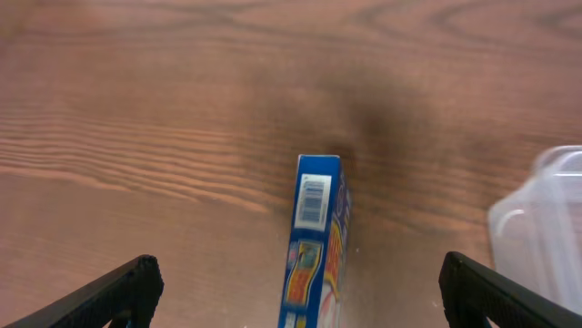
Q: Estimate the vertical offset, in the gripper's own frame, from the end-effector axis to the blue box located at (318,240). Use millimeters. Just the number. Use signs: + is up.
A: -41
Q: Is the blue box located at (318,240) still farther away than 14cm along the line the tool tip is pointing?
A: no
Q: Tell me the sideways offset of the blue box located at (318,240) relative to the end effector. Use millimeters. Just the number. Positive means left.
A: -16
